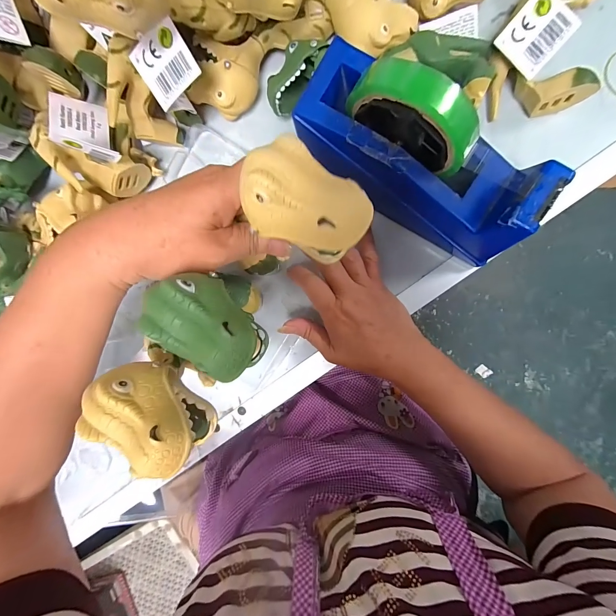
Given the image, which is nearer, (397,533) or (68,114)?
(397,533)

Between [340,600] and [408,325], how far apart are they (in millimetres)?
211

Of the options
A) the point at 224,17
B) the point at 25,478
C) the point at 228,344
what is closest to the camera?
the point at 228,344

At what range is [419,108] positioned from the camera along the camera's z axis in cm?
17.8

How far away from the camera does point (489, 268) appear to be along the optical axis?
92.4 centimetres

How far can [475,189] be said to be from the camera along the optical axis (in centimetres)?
23.0

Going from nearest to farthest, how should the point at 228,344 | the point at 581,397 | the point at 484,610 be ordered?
the point at 228,344 < the point at 484,610 < the point at 581,397

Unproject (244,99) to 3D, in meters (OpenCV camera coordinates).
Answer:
(-0.063, -0.208, 0.295)

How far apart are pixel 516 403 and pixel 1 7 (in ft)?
4.124

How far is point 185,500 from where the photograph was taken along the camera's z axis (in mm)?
455

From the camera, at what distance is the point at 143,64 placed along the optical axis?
0.801 ft

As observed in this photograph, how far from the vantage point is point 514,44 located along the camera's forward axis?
252 millimetres

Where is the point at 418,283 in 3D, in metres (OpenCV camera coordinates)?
(0.115, -0.026, 0.309)

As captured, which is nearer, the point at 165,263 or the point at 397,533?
the point at 165,263

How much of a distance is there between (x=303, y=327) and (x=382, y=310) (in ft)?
0.254

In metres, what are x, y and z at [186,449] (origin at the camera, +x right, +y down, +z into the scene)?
(-0.064, 0.075, 0.157)

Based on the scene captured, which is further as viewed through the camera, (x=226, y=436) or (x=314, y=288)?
(x=226, y=436)

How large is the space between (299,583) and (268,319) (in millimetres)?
222

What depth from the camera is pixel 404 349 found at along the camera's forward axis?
10.87 inches

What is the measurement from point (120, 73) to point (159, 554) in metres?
0.823

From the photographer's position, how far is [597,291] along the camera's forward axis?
0.905 metres

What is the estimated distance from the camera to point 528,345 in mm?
924

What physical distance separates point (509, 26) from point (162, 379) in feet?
1.269
